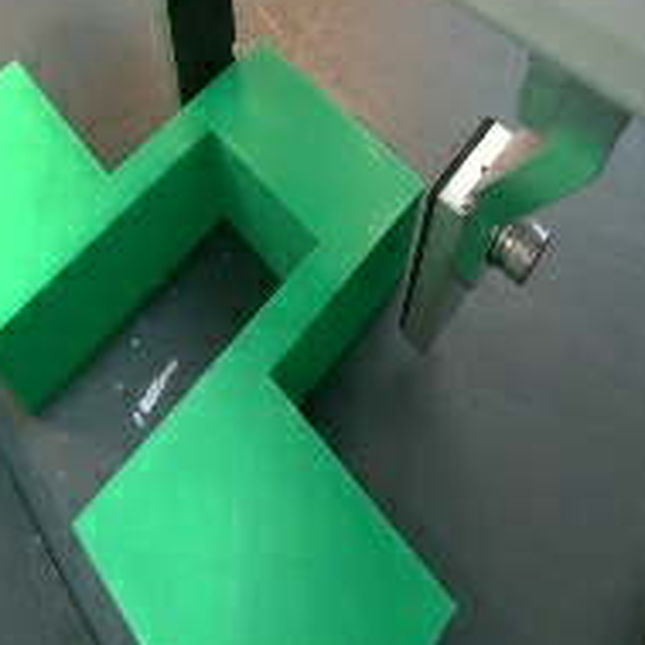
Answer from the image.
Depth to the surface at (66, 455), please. 13.7 centimeters
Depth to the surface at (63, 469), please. 13.6 centimeters
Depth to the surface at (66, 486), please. 13.4 centimeters
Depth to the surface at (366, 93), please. 18.9 centimeters
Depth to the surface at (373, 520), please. 10.5 centimeters
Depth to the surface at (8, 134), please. 13.9 centimeters
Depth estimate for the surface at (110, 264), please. 13.7 centimeters
